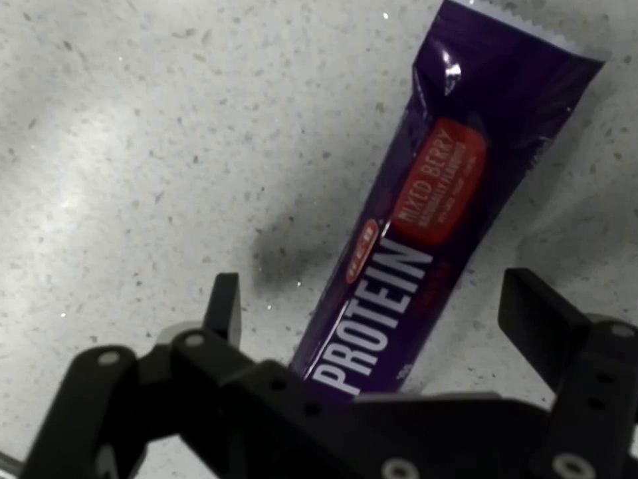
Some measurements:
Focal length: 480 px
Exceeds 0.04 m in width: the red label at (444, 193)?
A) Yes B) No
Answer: B) No
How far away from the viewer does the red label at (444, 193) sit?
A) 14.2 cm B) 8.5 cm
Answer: A) 14.2 cm
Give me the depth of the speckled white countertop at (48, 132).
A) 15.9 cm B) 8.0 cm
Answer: A) 15.9 cm
